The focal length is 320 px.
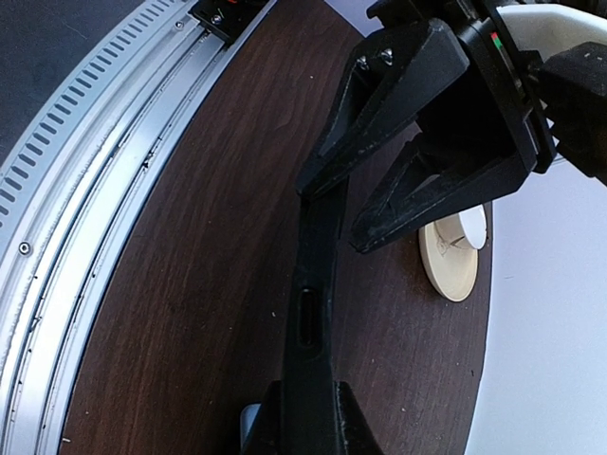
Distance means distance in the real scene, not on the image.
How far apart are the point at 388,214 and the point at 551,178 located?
2.640 ft

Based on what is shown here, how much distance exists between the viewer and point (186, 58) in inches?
11.61

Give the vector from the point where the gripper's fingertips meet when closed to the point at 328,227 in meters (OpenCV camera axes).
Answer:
(0.005, -0.054, 0.013)

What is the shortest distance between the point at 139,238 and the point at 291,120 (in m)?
0.222

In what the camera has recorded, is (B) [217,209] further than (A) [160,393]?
Yes

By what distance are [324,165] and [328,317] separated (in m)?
0.055

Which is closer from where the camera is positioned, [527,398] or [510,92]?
[510,92]

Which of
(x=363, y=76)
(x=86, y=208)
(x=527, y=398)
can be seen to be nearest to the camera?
(x=363, y=76)

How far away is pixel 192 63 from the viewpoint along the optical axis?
299 millimetres

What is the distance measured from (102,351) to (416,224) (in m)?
0.242

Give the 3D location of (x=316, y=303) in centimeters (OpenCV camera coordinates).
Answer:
(0.2, 2.1, 8.3)

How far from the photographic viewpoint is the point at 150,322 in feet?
0.771

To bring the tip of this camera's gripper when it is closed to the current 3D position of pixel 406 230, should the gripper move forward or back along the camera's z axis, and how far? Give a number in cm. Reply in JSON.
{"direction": "forward", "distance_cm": 3.5}

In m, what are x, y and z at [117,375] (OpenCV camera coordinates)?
(-0.153, 0.121, 0.207)

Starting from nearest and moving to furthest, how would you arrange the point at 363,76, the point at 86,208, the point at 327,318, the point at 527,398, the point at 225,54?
the point at 327,318 < the point at 363,76 < the point at 86,208 < the point at 225,54 < the point at 527,398

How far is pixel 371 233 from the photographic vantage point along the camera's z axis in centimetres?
13.4

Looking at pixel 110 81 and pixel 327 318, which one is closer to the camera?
pixel 327 318

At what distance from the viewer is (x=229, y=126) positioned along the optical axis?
318 millimetres

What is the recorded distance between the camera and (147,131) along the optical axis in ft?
0.853

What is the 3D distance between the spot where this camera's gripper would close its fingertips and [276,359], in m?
0.225

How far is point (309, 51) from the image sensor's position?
0.419m

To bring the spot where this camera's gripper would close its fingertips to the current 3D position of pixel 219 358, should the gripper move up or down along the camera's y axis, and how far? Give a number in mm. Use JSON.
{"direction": "down", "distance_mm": 66}

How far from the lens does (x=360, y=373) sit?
364mm

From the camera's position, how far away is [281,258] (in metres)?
0.327

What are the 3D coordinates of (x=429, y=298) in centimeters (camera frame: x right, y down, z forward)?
(19.5, 11.7, 48.5)

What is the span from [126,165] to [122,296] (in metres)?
0.110

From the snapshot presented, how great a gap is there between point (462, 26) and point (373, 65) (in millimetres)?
44
